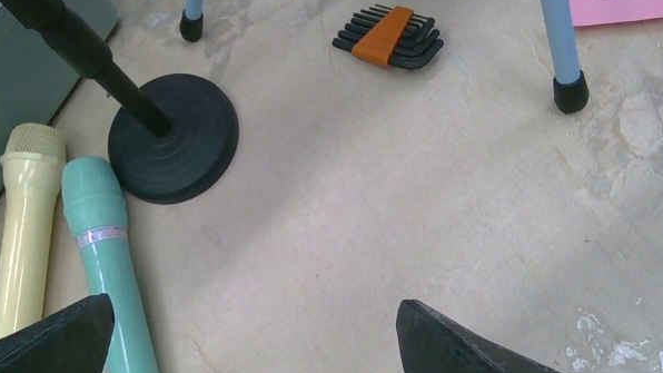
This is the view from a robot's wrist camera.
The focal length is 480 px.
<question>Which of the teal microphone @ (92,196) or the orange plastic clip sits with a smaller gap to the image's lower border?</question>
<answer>the teal microphone</answer>
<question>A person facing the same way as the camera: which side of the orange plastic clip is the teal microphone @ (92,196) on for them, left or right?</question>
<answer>left</answer>
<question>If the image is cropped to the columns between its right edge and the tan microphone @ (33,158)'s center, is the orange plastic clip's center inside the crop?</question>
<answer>yes</answer>
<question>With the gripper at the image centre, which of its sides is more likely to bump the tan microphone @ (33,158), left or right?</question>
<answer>left</answer>
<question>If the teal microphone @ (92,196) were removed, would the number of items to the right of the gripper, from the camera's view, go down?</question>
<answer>no</answer>
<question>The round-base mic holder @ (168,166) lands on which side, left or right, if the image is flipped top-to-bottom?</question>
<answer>left</answer>
